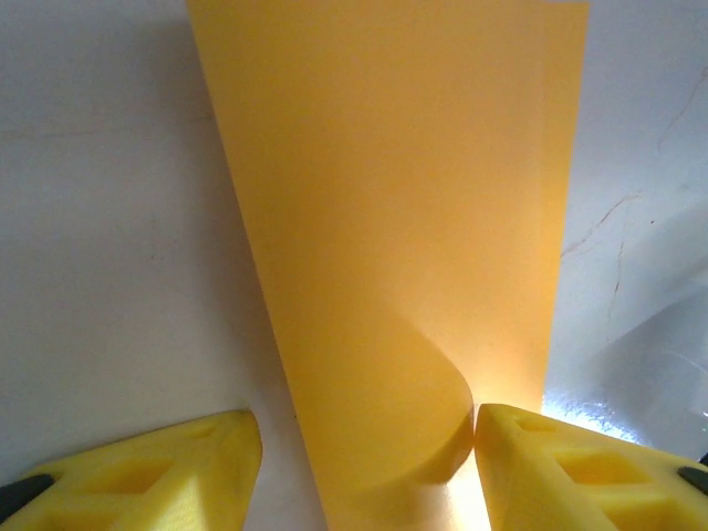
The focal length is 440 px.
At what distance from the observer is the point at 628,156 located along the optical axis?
13.5cm

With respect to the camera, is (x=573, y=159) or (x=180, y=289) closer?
(x=180, y=289)

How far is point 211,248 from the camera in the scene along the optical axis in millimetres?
76

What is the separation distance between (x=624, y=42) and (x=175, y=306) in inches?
5.15

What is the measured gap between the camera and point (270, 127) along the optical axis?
0.074 meters

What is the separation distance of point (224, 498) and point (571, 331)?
12.6cm

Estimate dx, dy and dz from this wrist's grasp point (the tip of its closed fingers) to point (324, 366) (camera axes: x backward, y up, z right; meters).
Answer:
(-0.002, 0.012, -0.008)

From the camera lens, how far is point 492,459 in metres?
0.083

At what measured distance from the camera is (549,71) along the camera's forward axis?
10.5 centimetres

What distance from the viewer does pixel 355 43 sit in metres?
0.077

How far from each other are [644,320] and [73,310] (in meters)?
0.202

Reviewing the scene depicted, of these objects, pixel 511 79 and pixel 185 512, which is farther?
pixel 511 79

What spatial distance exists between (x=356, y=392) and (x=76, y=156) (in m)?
0.073

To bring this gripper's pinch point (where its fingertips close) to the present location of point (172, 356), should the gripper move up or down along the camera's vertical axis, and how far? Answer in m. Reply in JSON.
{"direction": "up", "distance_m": 0.018}

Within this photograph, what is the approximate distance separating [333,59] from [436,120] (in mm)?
27

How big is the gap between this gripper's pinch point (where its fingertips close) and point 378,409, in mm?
15

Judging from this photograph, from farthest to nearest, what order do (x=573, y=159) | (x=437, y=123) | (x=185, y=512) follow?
(x=573, y=159), (x=437, y=123), (x=185, y=512)

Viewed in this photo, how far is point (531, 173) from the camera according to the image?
0.372 ft

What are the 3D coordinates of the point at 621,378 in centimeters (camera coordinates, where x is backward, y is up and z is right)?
(-18.9, -5.0, 11.7)

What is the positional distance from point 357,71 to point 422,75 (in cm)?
1.5

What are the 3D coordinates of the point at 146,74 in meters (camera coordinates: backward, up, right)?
(-0.063, 0.028, -0.030)

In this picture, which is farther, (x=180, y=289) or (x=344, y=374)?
(x=344, y=374)

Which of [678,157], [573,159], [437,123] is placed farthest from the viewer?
[678,157]

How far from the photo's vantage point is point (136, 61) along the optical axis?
6.1 cm

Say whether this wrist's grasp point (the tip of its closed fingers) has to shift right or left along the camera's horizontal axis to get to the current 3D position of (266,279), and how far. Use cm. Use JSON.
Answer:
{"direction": "left", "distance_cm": 1.8}

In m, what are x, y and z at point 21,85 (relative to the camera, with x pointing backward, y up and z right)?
(-0.056, 0.023, -0.043)

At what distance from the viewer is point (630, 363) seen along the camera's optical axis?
7.42 inches
